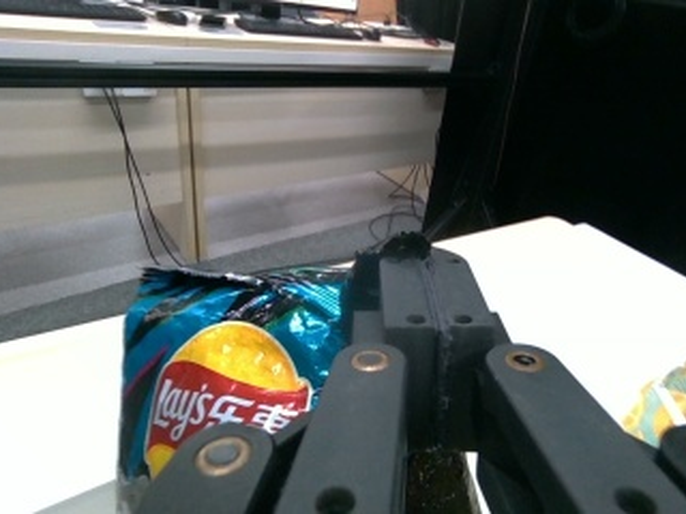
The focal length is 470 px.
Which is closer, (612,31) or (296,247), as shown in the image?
(612,31)

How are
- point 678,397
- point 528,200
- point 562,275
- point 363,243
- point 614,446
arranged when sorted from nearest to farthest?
point 614,446
point 678,397
point 562,275
point 528,200
point 363,243

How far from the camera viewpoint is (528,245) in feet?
2.09

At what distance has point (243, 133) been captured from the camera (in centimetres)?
156.3

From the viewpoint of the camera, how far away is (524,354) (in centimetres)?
7.3

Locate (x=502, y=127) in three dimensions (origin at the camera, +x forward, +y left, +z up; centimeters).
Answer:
(152.7, -53.8, 43.6)

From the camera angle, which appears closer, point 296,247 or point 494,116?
point 494,116

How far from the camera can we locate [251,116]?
155.4 cm

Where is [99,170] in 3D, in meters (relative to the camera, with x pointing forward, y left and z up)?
(1.319, 0.663, 0.238)

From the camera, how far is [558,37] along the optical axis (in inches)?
56.83

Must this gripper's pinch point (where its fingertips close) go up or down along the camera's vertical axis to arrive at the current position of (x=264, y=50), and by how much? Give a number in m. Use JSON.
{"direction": "up", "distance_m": 0.642}

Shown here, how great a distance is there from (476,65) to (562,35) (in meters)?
0.32

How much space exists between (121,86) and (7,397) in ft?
2.44

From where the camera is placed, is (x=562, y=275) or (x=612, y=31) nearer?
(x=562, y=275)

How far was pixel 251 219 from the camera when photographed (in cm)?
188.7

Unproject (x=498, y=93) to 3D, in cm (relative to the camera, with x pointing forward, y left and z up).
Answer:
(148.0, -50.7, 53.4)

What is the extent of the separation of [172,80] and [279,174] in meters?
0.78

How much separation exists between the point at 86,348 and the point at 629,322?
0.56 m

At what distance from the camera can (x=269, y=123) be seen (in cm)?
160.1

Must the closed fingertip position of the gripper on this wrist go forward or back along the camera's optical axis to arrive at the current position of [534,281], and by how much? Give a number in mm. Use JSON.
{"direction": "forward", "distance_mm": 451}

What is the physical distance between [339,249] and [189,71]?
3.377 ft

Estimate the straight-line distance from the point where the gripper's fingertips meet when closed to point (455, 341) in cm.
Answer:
3.3

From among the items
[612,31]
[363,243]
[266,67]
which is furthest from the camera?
[363,243]

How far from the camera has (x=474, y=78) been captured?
140.9 centimetres

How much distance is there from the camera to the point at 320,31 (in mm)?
1703

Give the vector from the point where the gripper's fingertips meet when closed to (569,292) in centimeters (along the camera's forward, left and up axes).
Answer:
(43.8, -26.0, -3.6)

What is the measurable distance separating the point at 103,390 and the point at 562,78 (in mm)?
1628
